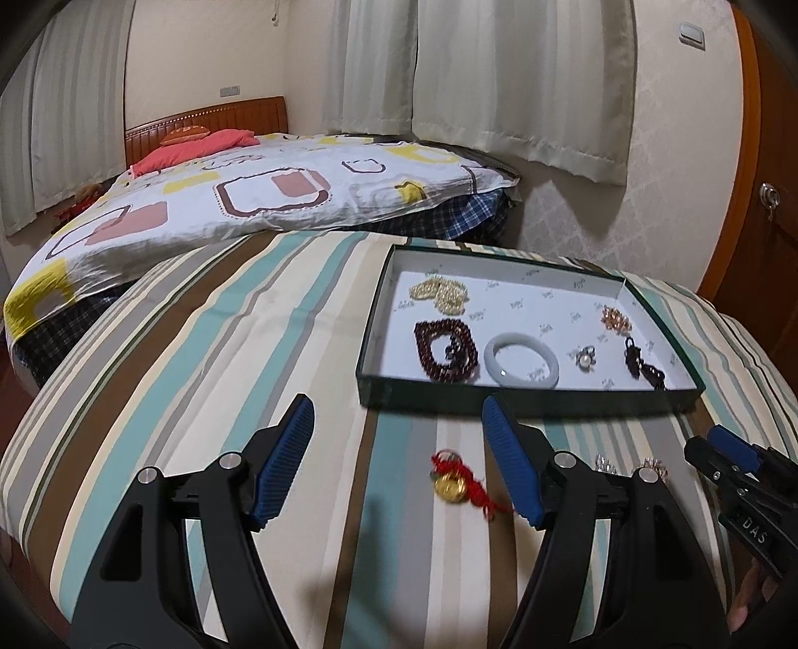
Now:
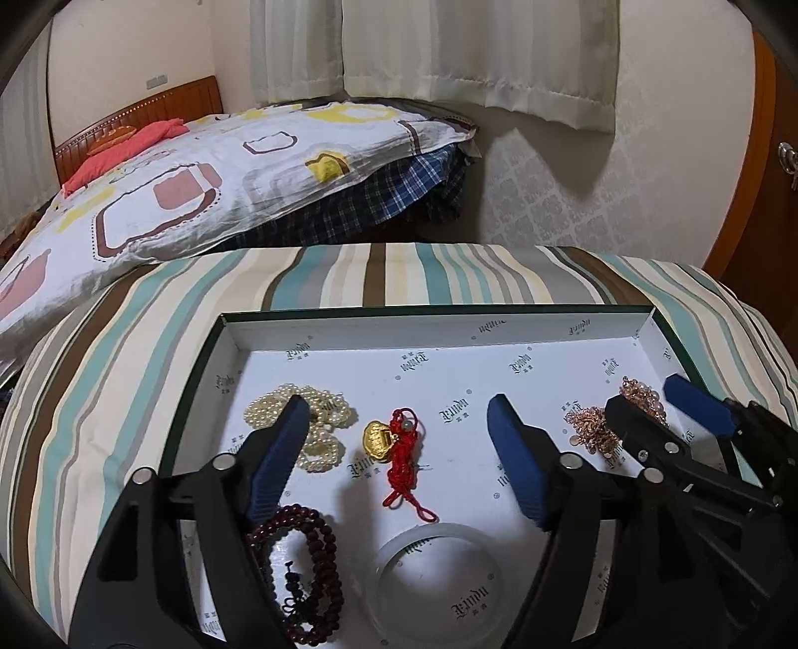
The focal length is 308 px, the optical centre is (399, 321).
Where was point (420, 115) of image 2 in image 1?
[476, 162]
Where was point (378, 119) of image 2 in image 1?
[445, 161]
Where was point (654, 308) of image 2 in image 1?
[625, 279]
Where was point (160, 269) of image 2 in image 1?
[295, 232]
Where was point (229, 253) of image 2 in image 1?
[354, 232]
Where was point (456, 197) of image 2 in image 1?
[498, 233]
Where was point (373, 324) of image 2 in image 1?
[473, 261]
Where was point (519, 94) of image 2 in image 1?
[555, 152]
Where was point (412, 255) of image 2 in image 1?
[481, 246]
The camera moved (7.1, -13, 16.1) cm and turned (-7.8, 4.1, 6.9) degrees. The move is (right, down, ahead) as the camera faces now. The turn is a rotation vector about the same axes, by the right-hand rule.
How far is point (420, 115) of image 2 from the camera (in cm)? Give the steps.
In image 1: (476, 162)
Lens distortion: too large to triangulate
Depth ≈ 72.7 cm
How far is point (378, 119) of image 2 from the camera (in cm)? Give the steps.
In image 1: (445, 161)
Lens distortion: too large to triangulate
Depth ≈ 65.5 cm
